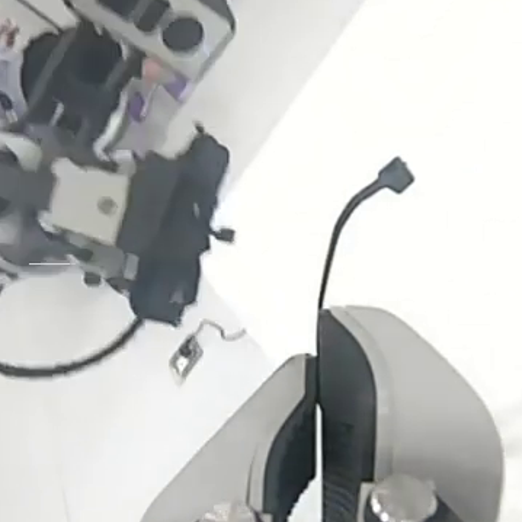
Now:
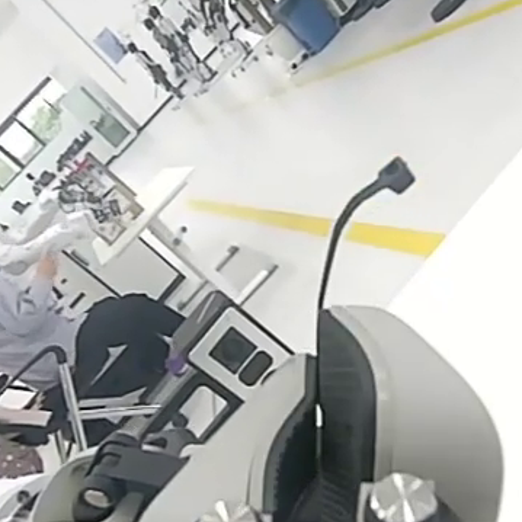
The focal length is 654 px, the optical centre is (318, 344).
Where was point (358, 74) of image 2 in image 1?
out of view
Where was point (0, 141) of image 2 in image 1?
out of view
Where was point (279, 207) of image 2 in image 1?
out of view
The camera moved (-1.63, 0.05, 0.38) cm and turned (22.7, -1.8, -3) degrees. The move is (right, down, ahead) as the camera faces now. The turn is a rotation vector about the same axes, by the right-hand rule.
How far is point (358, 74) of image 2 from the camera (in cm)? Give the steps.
Match in image 1: out of view, so can't triangulate
Depth ≈ 417.7 cm
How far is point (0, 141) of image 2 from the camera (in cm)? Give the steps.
Match in image 1: out of view, so can't triangulate
Depth ≈ 572.7 cm
